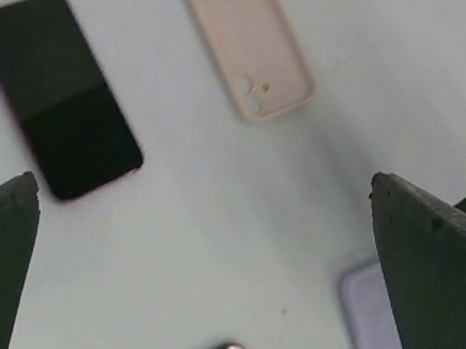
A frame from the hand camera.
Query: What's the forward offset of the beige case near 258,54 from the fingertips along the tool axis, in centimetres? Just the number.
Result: 25.2
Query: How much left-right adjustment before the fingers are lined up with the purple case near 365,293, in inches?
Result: 4.9 to the right
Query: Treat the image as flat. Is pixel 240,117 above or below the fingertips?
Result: above
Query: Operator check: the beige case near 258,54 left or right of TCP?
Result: right
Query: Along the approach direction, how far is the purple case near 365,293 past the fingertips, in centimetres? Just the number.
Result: 9.3
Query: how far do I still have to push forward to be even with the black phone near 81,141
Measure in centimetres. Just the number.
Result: 15.3
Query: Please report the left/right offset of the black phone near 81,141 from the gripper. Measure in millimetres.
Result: 86 to the left
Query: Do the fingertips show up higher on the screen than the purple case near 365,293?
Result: yes
